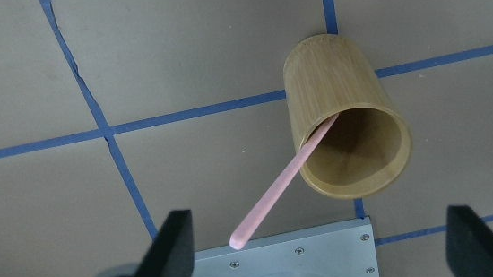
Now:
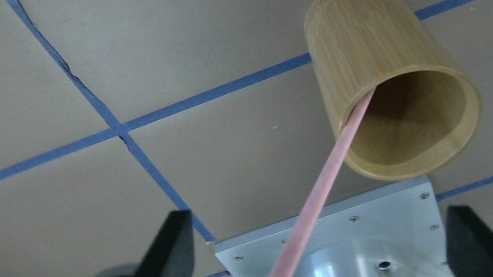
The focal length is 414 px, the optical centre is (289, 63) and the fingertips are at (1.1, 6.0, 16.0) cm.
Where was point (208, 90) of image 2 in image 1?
[193, 108]
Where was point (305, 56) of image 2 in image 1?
[281, 92]
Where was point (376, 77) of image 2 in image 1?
[334, 108]
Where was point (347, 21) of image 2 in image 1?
[319, 66]
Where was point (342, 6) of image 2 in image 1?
[317, 54]
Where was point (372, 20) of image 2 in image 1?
[338, 67]
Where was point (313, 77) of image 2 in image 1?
[285, 110]
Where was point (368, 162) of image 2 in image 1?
[319, 180]
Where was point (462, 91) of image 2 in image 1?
[399, 132]
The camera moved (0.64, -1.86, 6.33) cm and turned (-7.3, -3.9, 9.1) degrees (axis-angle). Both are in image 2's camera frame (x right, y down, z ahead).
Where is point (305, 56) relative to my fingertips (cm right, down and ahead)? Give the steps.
Match in image 1: (281, 92)
Lens distortion: small
Corrected for the turn = (281, 92) rotated by (7.3, 3.9, -9.1) degrees = (310, 38)
Disparity in y = 38 - 56 = -18 px
Pixels from centre = 38 - 63 = -25 px
Depth = (focal length * move down - pixels from centre * move ahead) / disparity = (414 * (-1.86) - (-25) * 6.33) / (-18) = (-770.04 - (-158.25)) / (-18) = -611.79 / (-18) = 34.0 cm
Right of the camera = (x - centre x) * depth / focal length = (305 - 289) * 34.0 / 414 = 1.3 cm
Down from the camera = (y - centre y) * depth / focal length = (56 - 63) * 34.0 / 414 = -0.6 cm
Offset = (right, down, depth) - fingertips = (1.3, -0.6, 34.0) - (1.1, 6.0, 16.0) = (0.2, -6.6, 18.0) cm
Between the fingers? no
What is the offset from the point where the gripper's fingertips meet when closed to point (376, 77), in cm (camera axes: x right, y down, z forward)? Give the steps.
Match in image 1: (334, 108)
Lens distortion: small
Corrected for the turn = (334, 108) rotated by (7.3, 3.9, -9.1) degrees = (365, 46)
Disparity in y = 46 - 77 = -31 px
Pixels from centre = 46 - 63 = -17 px
Depth = (focal length * move down - pixels from centre * move ahead) / disparity = (414 * (-1.86) - (-17) * 6.33) / (-31) = (-770.04 - (-107.61)) / (-31) = -662.43 / (-31) = 21.4 cm
Right of the camera = (x - centre x) * depth / focal length = (376 - 289) * 21.4 / 414 = 4.5 cm
Down from the camera = (y - centre y) * depth / focal length = (77 - 63) * 21.4 / 414 = 0.7 cm
Offset = (right, down, depth) - fingertips = (4.5, 0.7, 21.4) - (1.1, 6.0, 16.0) = (3.4, -5.3, 5.4) cm
Between the fingers? no
